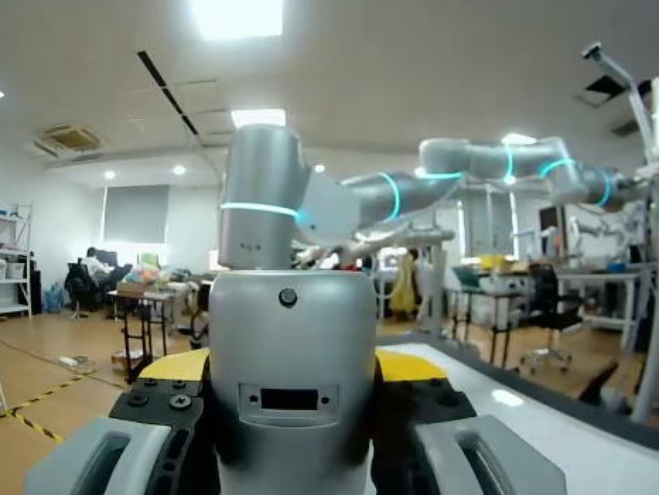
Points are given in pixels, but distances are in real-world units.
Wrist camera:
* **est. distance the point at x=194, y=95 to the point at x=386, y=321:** 3.94 m.
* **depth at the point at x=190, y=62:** 1.95 m.
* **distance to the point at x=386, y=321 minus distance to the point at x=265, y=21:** 2.83 m.
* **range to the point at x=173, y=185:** 4.67 m.
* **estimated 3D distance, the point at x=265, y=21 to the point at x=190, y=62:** 0.83 m.
